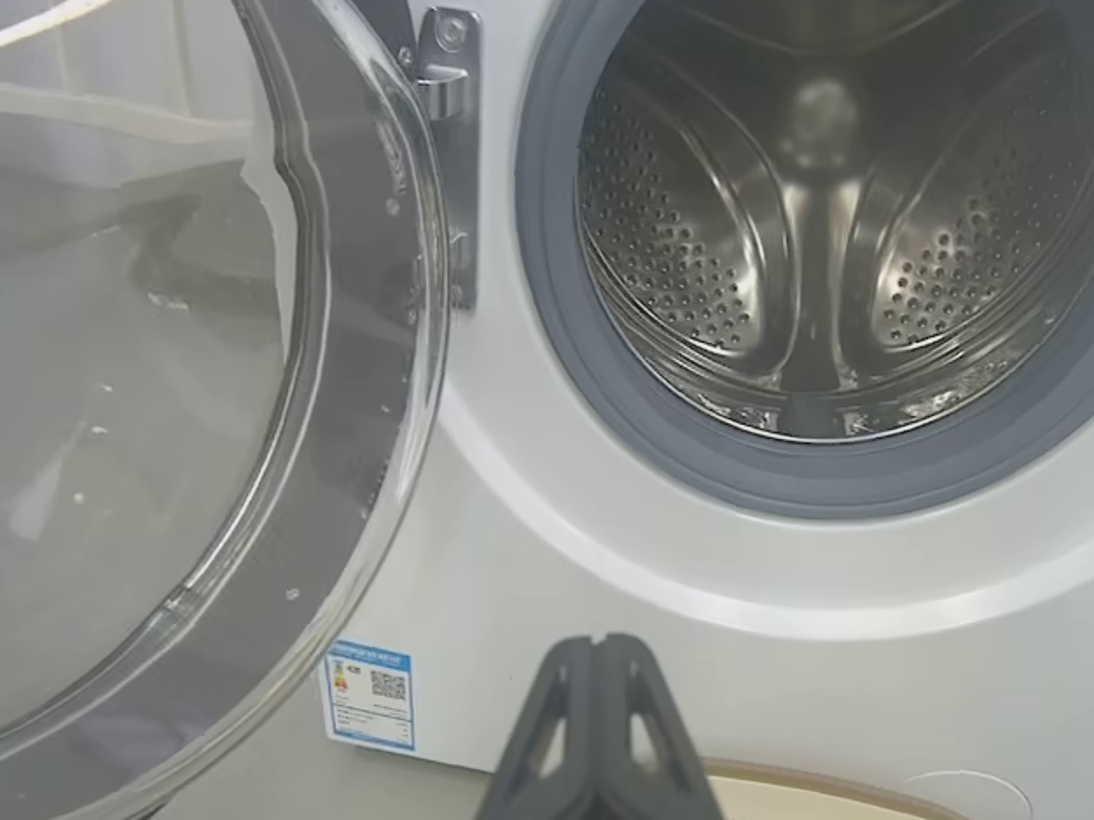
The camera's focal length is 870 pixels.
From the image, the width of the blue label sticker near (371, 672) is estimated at 2.4 inches.
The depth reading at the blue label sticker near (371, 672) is 22.8 inches.
